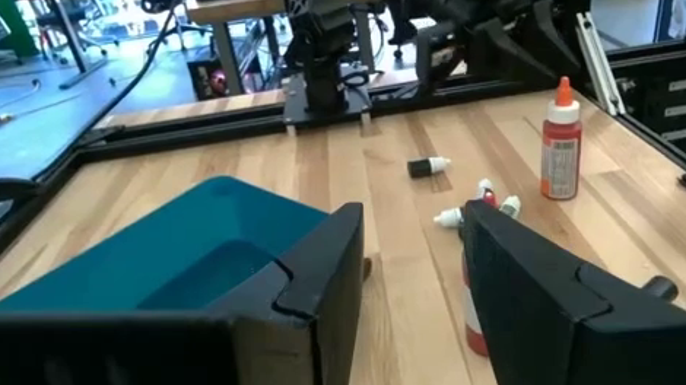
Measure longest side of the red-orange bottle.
approximately 11.6 cm
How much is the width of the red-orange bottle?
approximately 3.2 cm
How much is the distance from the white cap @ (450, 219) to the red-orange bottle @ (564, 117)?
approximately 13.7 cm
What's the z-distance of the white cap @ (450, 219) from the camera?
approximately 43.5 cm
